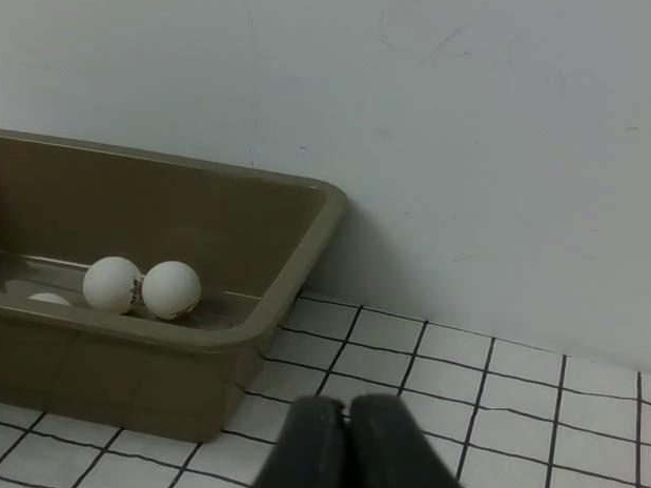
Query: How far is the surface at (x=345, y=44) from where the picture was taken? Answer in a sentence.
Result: From the viewpoint of this photo, the surface at (x=345, y=44) is 622 mm away.
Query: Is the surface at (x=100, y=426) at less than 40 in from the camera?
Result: yes
